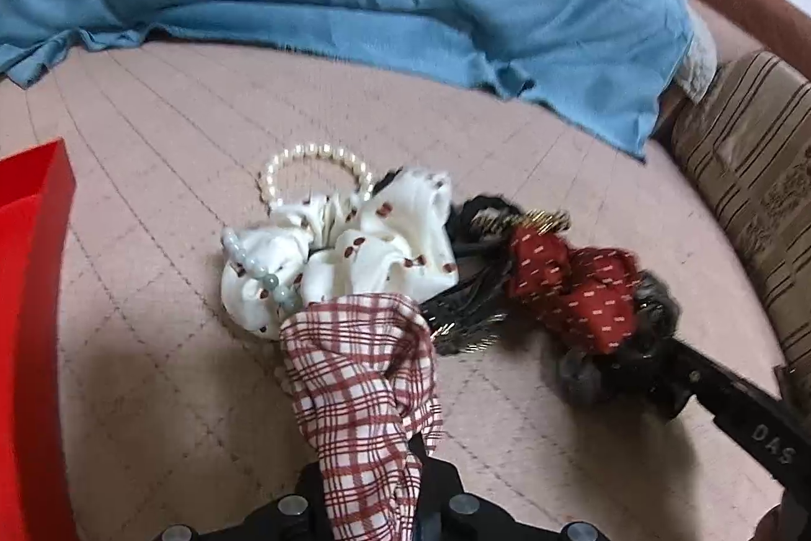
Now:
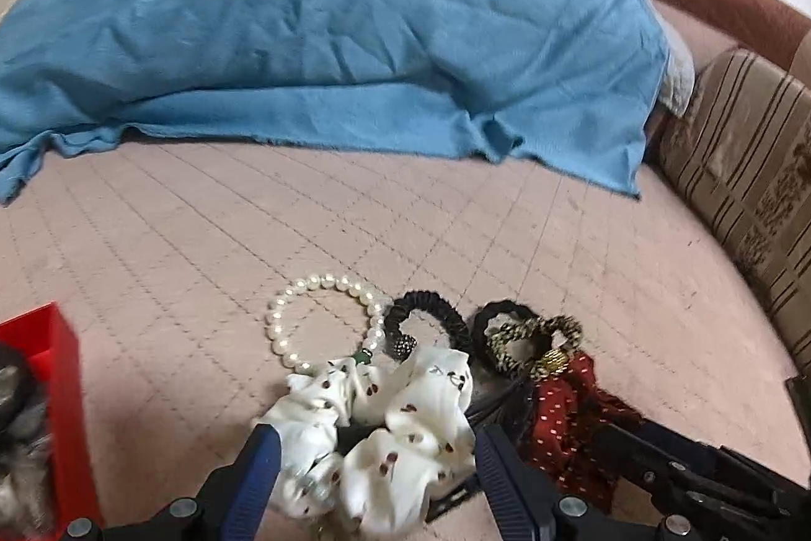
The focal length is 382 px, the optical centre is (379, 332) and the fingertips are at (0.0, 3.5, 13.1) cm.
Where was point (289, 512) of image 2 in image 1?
[245, 319]
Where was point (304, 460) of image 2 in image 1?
[269, 261]
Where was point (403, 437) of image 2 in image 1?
[380, 238]
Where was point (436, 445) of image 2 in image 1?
[408, 253]
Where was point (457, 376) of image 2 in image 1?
[436, 180]
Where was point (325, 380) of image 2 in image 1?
[306, 200]
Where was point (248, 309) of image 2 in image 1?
[244, 165]
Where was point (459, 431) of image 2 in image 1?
[432, 237]
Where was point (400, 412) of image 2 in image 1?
[375, 217]
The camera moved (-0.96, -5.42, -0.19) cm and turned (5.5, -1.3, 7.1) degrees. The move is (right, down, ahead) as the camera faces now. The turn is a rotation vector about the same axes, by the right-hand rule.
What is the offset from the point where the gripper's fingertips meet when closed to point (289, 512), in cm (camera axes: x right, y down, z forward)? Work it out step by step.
Same point in image 1: (245, 319)
Lens distortion: too large to triangulate
Depth by eye: about 13.4 cm
Right of the camera: about -3.5 cm
Down from the camera: about 7.0 cm
Offset = (right, down, depth) - fingertips = (-3.5, 7.0, 13.4) - (0.0, 3.5, 13.1) = (-3.5, 3.5, 0.3) cm
Is that point where the fingertips would close? no
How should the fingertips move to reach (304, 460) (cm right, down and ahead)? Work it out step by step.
Same point in image 1: (269, 261)
Lens distortion: small
With the camera's turn undone = (269, 261) rotated by (-5.5, 1.3, -7.1) degrees = (274, 312)
Parallax in y = 312 - 460 = -148 px
Pixels from centre = 312 - 332 = -20 px
Depth = (focal length * move down - pixels from centre * move ahead) / parallax = (382 * (-5.42) - (-20) * (-0.19)) / (-148) = (-2070.44 - 3.8) / (-148) = -2074.24 / (-148) = 14.0 cm
Right of the camera: about -2.9 cm
Down from the camera: about 4.9 cm
Offset = (right, down, depth) - fingertips = (-2.9, 4.9, 14.0) - (0.0, 3.5, 13.1) = (-2.9, 1.4, 0.9) cm
Is that point where the fingertips would close? maybe
